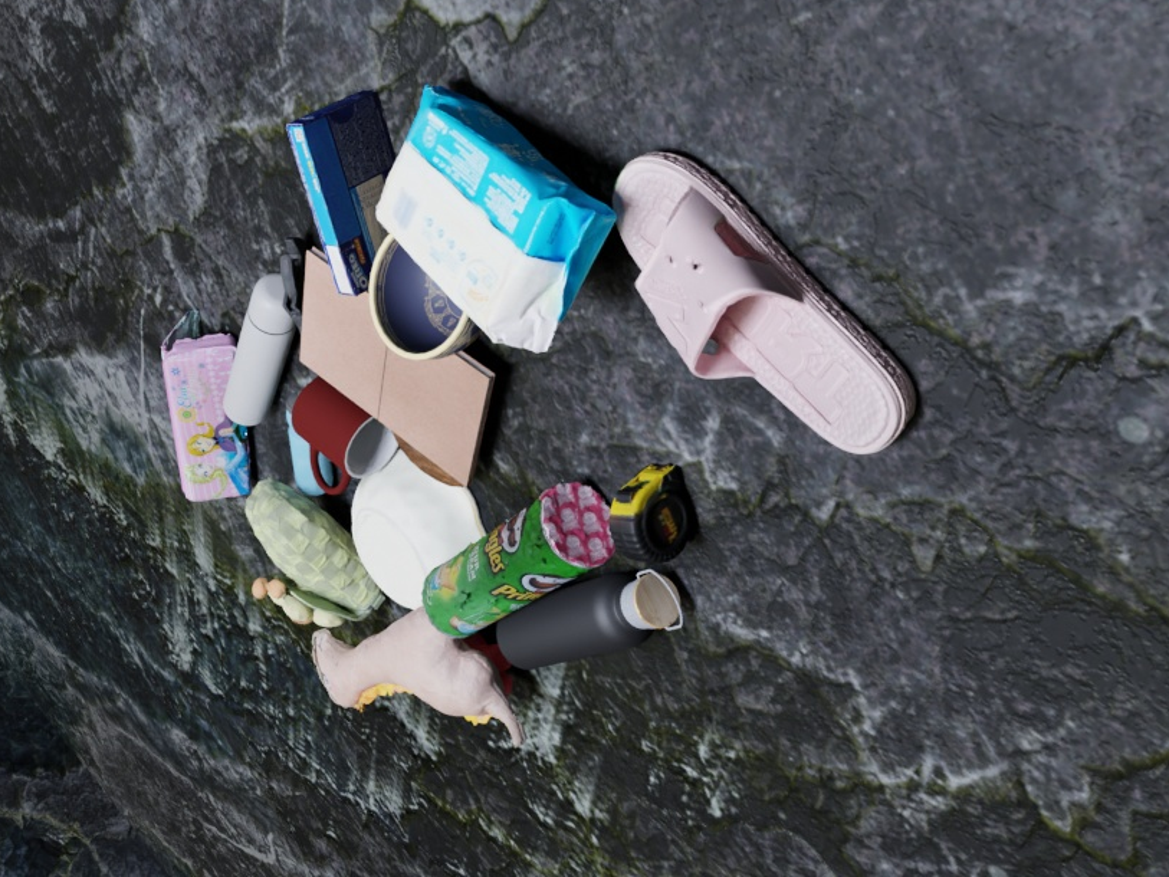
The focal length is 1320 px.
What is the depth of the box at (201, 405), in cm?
153.8
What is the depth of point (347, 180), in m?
1.065
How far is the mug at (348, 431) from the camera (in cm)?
128.0
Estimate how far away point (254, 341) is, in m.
1.342
